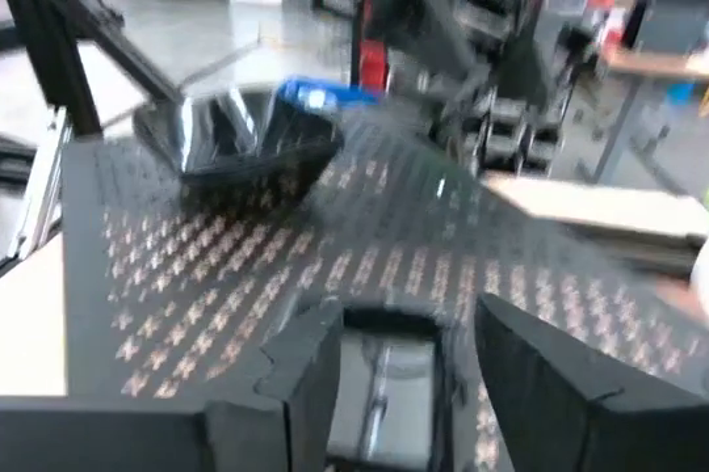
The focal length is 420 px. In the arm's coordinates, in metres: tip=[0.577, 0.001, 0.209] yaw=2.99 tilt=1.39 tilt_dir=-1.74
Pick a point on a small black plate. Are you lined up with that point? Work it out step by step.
Small black plate: pixel (387, 371)
Going straight down, the gripper lands at: (388, 421)
Gap right in the picture ~ 0.001 m
Gap up in the picture ~ 0.019 m
Picture right, in the arm's axes = (cos(yaw), sin(yaw)) = (cos(2.99), sin(2.99)) = (-0.989, 0.151)
Picture up, in the arm's axes = (-sin(yaw), cos(yaw)) = (-0.151, -0.989)
Move = gap right * picture right + gap up * picture up = 0.001 * (-0.989, 0.151) + 0.019 * (-0.151, -0.989) = (-0.004, -0.019) m
Goal = tip + move = (0.577, 0.001) + (-0.004, -0.019) = (0.573, -0.018) m
Distance to move = sqrt((-0.004)**2 + (-0.019)**2) = 0.019 m
Lined up (within 0.02 m)? 0.019 < 0.02, so yes
